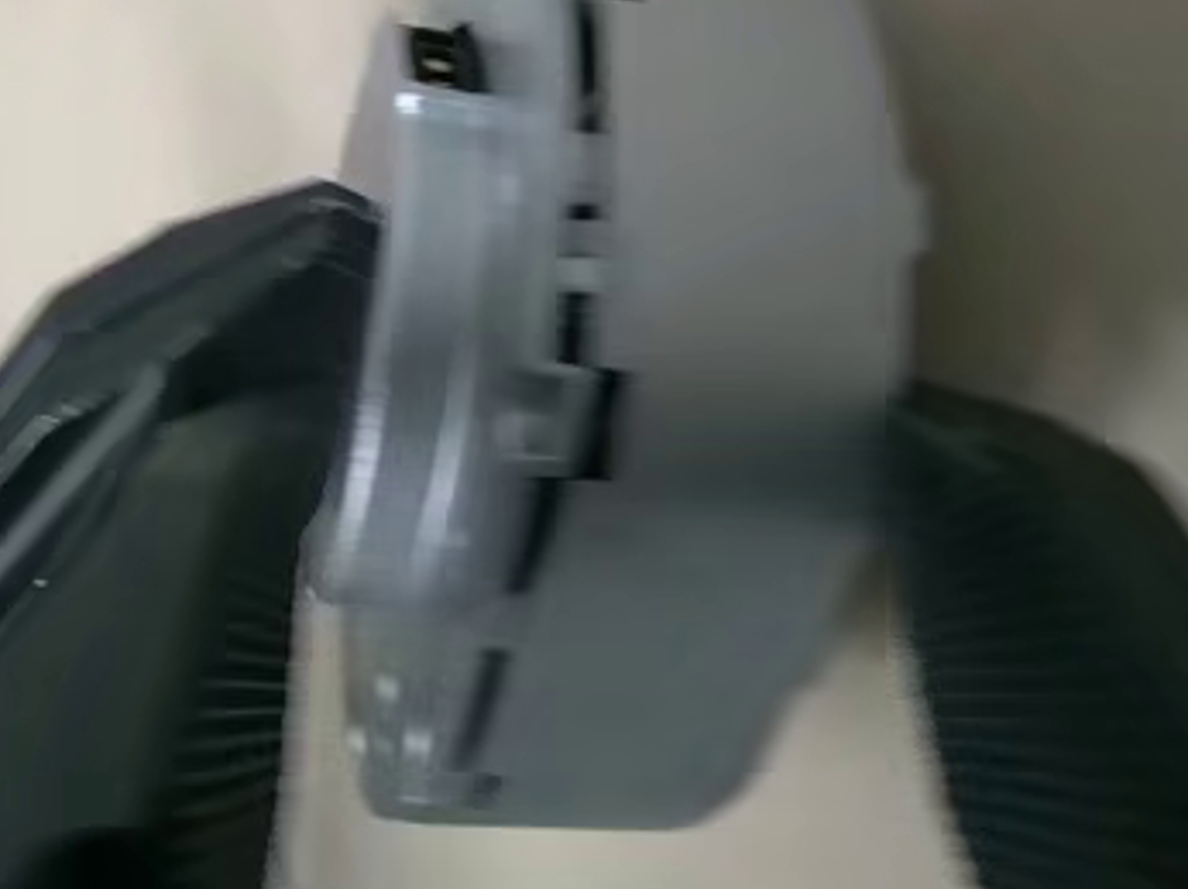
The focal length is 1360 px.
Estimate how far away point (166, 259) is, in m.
0.119
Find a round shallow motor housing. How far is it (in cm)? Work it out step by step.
Position in the image: (595, 533)
Opposite edges: (367, 324), (904, 370)
Size in the image = √((904 - 367)² + (370 - 324)²) = 539 px
True size ≈ 3.7 cm
Distance from the camera = focal length × true size / size in the image = 1360 × 3.7 / 539 = 9.3 cm
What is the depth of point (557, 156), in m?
0.091
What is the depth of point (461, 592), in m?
0.099
